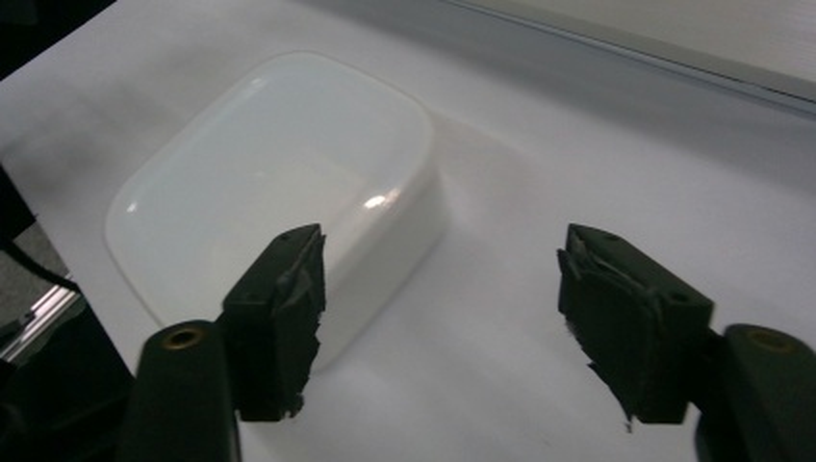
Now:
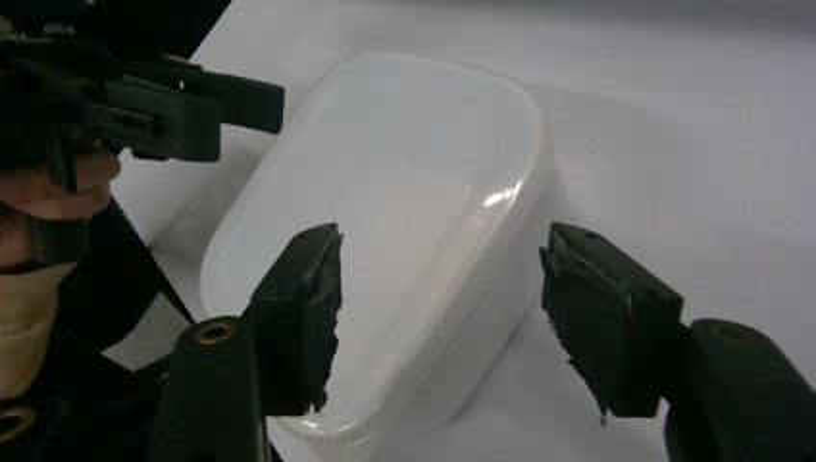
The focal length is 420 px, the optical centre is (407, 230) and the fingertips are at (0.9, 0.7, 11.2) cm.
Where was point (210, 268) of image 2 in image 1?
[120, 216]
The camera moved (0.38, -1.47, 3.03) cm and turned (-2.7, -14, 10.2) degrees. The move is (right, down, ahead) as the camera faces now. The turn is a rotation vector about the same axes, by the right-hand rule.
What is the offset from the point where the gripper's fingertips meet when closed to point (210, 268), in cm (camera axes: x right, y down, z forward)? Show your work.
Same point in image 1: (120, 216)
Lens distortion: small
With the camera's turn undone = (120, 216) rotated by (2.7, 14, -10.2) degrees = (251, 236)
Parallax in x = 251 - 210 = 41 px
Pixels from centre = 251 - 407 = -156 px
Depth = (focal length * move right - pixels from centre * move ahead) / parallax = (420 * 0.38 - (-156) * 3.03) / 41 = (159.6 - (-472.68)) / 41 = 632.28 / 41 = 15.4 cm
Right of the camera = (x - centre x) * depth / focal length = (210 - 407) * 15.4 / 420 = -7.2 cm
Down from the camera = (y - centre y) * depth / focal length = (268 - 230) * 15.4 / 420 = 1.4 cm
From the fingertips = (right, down, depth) - fingertips = (-7.2, 1.4, 15.4) - (0.9, 0.7, 11.2) = (-8.1, 0.7, 4.2) cm
Between the fingers? no
